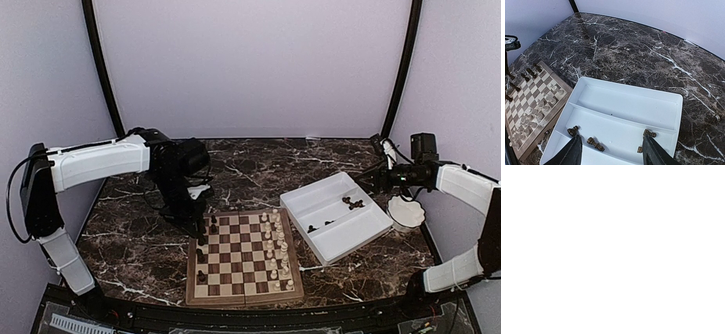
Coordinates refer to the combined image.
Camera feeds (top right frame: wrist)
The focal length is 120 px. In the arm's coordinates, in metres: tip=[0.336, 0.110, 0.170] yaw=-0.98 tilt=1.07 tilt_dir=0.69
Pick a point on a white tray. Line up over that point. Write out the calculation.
White tray: at (625, 103)
Going straight down, the gripper lands at: (626, 149)
Offset right in the picture ≈ 0.003 m
Offset up in the picture ≈ 0.110 m
Picture right, in the arm's axes = (cos(yaw), sin(yaw)) = (cos(-0.98), sin(-0.98)) = (0.557, -0.830)
Picture up, in the arm's axes = (-sin(yaw), cos(yaw)) = (0.830, 0.557)
Move = offset right · picture right + offset up · picture up = 0.003 · (0.557, -0.830) + 0.110 · (0.830, 0.557) = (0.093, 0.059) m
Goal = tip + move = (0.336, 0.110) + (0.093, 0.059) = (0.429, 0.169) m
Distance to move = √(0.093² + 0.059²) = 0.110 m
Lined up already (within 0.02 m)? 0.110 ≥ 0.02, so no
